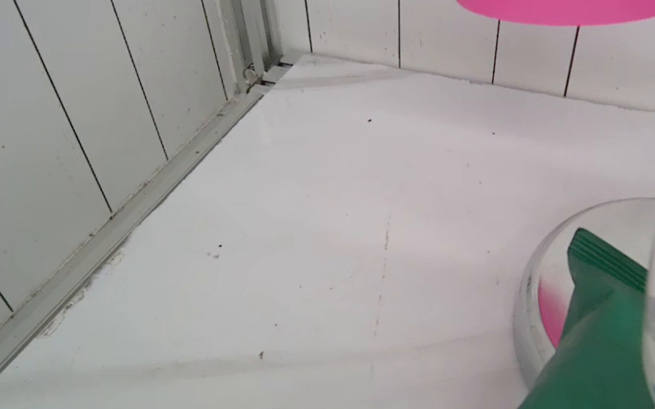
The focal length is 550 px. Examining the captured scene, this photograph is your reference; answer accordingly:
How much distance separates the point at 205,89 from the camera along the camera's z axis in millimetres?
461

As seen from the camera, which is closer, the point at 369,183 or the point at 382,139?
the point at 369,183

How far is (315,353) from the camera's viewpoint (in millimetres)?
236

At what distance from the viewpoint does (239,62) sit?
446mm

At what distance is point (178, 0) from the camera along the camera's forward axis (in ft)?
1.423

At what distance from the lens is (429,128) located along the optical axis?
1.166ft

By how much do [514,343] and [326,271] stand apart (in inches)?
3.77

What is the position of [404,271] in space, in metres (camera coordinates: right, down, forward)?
(0.039, 0.031, 0.264)

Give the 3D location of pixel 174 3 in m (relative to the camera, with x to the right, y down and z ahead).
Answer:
(-0.103, -0.132, 0.436)

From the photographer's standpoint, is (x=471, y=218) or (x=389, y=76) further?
(x=389, y=76)

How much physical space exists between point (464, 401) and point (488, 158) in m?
0.158

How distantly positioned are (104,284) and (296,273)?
9.1cm

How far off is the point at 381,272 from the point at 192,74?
0.833 ft

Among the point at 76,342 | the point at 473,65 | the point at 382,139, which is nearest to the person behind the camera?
the point at 76,342

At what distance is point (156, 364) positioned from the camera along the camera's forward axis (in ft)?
0.801

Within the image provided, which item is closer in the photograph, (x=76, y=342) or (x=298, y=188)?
(x=76, y=342)

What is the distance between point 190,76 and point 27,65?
0.118 metres

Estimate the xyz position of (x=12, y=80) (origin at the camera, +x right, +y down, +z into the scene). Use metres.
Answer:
(-0.164, -0.061, 0.345)

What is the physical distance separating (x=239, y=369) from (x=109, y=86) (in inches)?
9.17

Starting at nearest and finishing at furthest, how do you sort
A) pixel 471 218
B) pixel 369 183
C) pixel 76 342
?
pixel 76 342 < pixel 471 218 < pixel 369 183

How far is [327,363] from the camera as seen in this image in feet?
0.759

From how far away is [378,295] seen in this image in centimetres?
25.5

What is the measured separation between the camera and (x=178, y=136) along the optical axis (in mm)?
434
